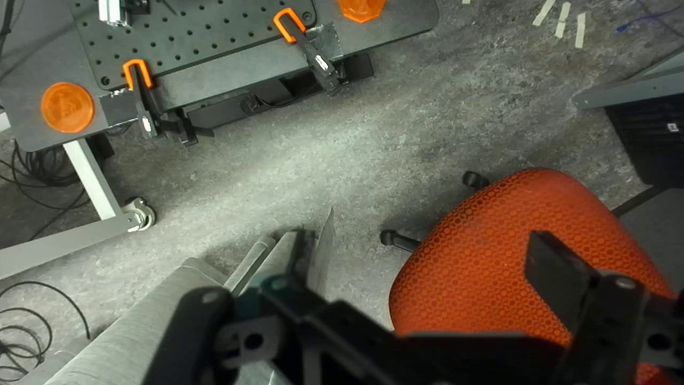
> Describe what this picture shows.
A view from above shows a workspace with a mottled grey floor, a dark table with a perforated plate and clamps, an orange chair, and some black cables.
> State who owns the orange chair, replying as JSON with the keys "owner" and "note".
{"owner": null, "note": "The photo does not show who owns the chair, so I can't tell."}
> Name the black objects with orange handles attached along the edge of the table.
They are clamps.
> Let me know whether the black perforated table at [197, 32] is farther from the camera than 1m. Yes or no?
no
